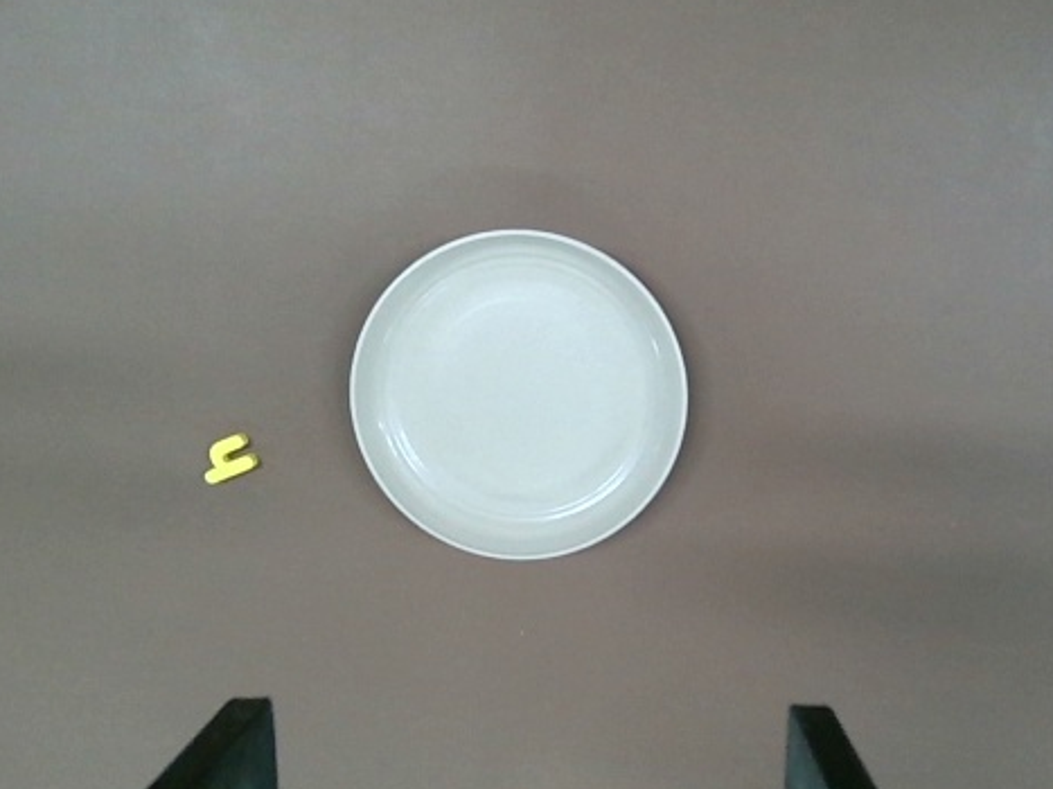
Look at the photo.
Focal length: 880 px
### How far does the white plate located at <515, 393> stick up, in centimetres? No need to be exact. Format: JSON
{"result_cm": 2}

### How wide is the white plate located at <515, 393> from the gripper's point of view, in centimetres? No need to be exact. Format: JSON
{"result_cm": 20}

